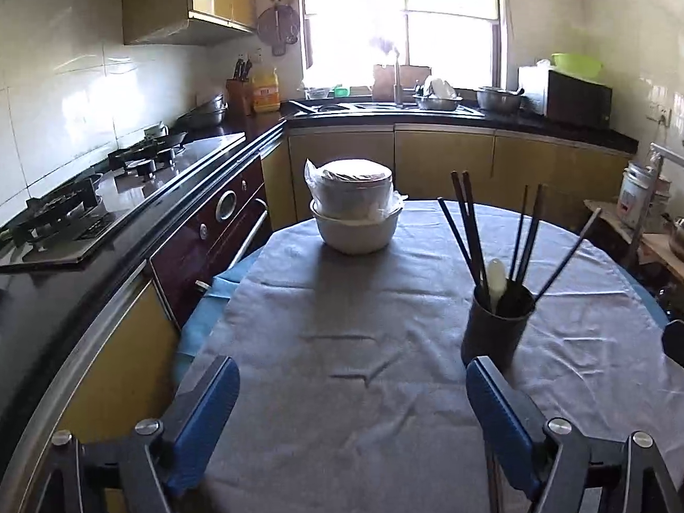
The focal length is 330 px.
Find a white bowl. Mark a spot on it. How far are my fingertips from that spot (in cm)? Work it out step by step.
Where the fingertips would meet: at (349, 358), depth ≈ 13.1 cm
White bowl: at (355, 237), depth ≈ 59.9 cm
Forward = object depth - fingertip depth = 59.9 - 13.1 = 46.8 cm
Right of the fingertips ≈ 0.9 cm
Down from the fingertips ≈ -10.0 cm
Total distance = √(forward² + right² + down²) = √(46.8² + 0.9² + (-10.0)²) = 47.9 cm
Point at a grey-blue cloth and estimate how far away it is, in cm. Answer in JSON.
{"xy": [346, 470], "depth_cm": 29.7}
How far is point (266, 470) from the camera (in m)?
0.29
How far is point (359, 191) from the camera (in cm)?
56.3
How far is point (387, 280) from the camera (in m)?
0.57
